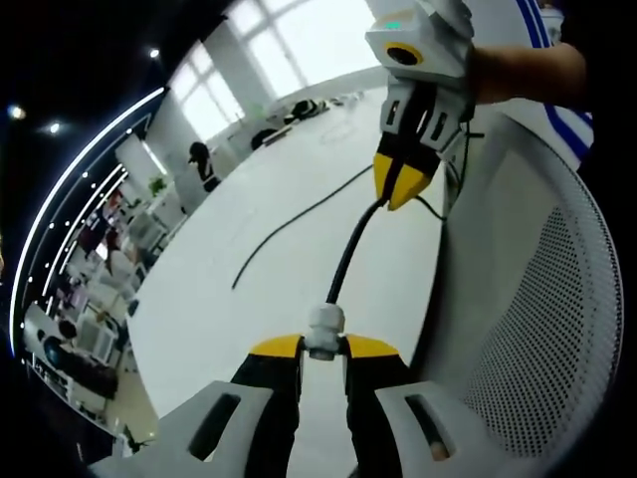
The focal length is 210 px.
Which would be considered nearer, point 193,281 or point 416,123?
point 416,123

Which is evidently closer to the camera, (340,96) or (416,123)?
(416,123)

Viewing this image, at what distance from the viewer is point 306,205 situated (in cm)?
57.0

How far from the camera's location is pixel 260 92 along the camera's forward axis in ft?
7.336

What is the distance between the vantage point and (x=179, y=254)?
0.760m

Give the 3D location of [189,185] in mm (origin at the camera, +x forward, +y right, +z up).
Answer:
(1257, -944, 396)

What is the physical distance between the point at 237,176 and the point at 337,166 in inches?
26.72

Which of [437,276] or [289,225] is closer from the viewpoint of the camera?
[437,276]

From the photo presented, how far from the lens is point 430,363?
216mm

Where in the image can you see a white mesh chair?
(528, 299)

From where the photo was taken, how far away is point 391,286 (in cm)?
31.8

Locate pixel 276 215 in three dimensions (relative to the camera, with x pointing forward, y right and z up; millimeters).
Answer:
(603, -132, 75)

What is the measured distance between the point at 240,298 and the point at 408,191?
0.415 m

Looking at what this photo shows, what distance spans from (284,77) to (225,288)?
259.2cm

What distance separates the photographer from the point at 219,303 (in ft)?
1.494

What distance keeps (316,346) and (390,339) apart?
207mm

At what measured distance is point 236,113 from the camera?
2.657 meters

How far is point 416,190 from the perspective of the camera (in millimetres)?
156

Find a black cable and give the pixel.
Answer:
(349,244)

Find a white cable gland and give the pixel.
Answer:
(325, 330)
